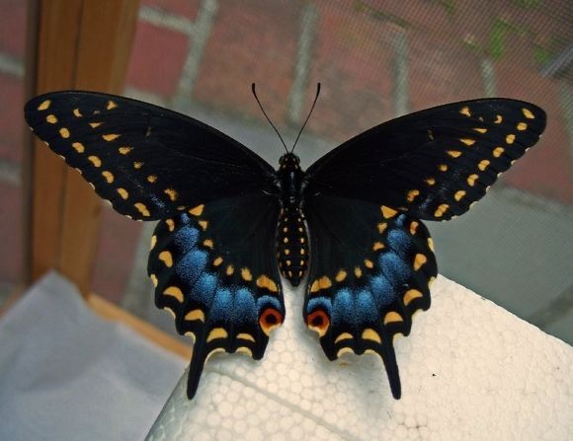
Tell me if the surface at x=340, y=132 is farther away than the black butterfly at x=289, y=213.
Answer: Yes.
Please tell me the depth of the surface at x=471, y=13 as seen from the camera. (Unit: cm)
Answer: The surface at x=471, y=13 sits about 15.5 centimetres away.
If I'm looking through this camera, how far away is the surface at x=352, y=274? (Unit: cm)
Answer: Its depth is about 15.0 centimetres.
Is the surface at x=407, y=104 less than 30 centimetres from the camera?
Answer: Yes.
